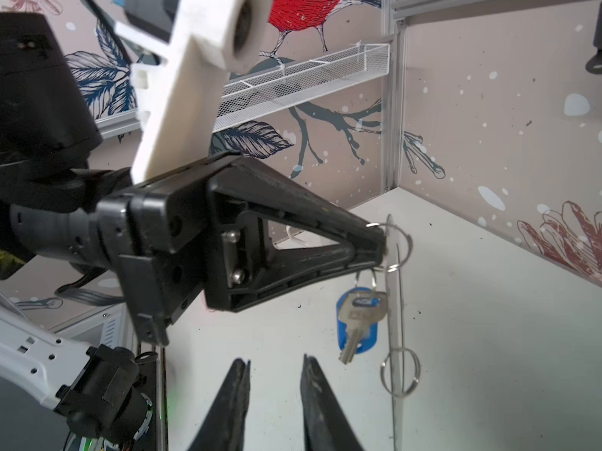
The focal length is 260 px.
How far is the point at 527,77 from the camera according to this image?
0.485 m

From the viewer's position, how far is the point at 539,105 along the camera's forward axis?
1.595 ft

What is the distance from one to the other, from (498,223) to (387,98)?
385 mm

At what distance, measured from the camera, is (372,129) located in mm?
753

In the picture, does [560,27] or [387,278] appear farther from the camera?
[560,27]

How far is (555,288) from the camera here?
47.9 centimetres

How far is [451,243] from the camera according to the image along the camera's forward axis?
0.593 metres

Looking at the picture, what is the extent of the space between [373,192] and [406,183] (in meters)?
0.097

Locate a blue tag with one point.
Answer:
[372, 337]

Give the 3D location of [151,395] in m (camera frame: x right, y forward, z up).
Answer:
(-0.253, 0.415, -0.267)

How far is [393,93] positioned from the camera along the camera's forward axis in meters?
0.703

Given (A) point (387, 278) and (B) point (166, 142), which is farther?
(A) point (387, 278)

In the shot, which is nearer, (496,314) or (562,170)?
(496,314)

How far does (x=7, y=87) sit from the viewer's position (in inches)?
3.80

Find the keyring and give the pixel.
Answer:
(362,311)

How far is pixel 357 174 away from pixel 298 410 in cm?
60.0

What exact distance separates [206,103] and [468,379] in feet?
1.523

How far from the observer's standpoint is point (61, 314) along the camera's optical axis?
0.566 metres

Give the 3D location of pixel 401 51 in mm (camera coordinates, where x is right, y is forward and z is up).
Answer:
(241, 654, 400)
